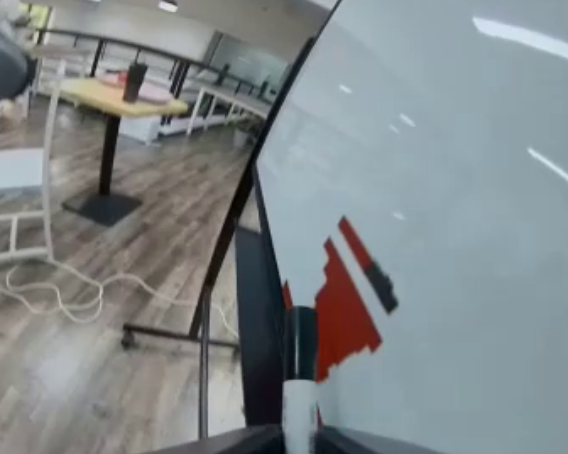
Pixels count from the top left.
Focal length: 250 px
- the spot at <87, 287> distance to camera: 1058 mm
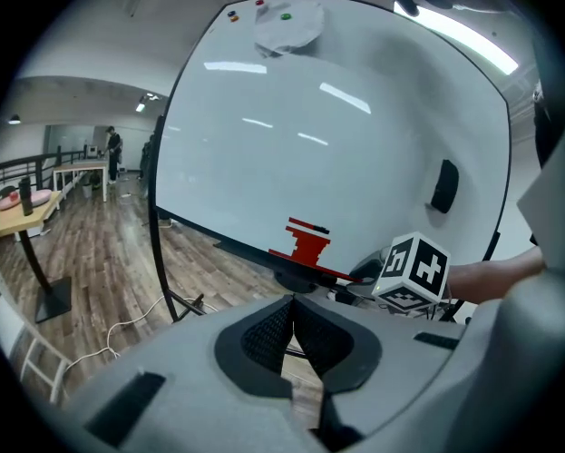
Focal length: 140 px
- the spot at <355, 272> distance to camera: 279 mm
